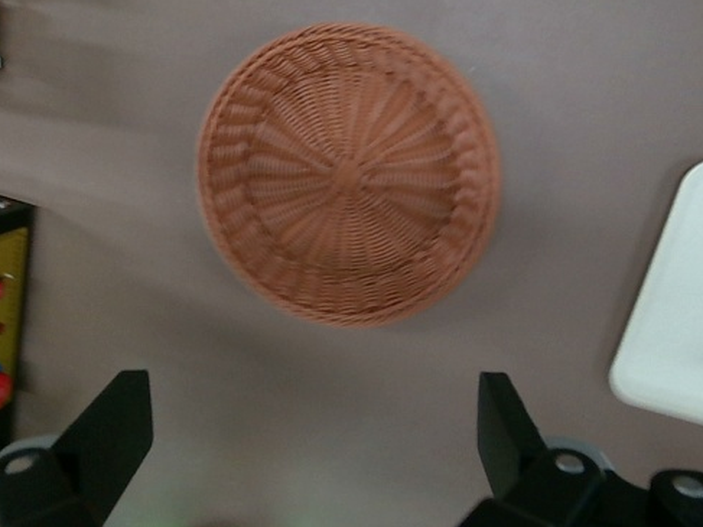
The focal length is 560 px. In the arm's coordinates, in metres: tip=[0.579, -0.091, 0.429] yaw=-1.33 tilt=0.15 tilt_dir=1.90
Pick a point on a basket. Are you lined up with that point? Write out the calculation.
Basket: at (348, 171)
Going straight down, the gripper lands at: (406, 180)
Error right in the picture: about -0.058 m
Error up in the picture: about 0.009 m
Picture right, in the arm's axes = (cos(yaw), sin(yaw)) = (cos(-1.33), sin(-1.33)) = (0.238, -0.971)
Picture up, in the arm's axes = (-sin(yaw), cos(yaw)) = (0.971, 0.238)
Move = error right * picture right + error up * picture up = -0.058 * (0.238, -0.971) + 0.009 * (0.971, 0.238) = (-0.005, 0.058) m
Target = tip + move = (0.579, -0.091) + (-0.005, 0.058) = (0.574, -0.033) m
Length of the move = sqrt((-0.005)^2 + 0.058^2) = 0.058 m
Lined up (within 0.02 m)? 0.058 >= 0.02, so no
